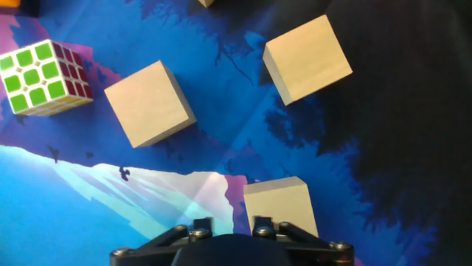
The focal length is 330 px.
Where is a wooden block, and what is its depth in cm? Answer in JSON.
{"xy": [277, 199], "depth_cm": 29.9}
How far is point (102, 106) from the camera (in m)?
0.361
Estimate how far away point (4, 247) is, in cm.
36.1
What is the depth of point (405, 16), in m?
0.359
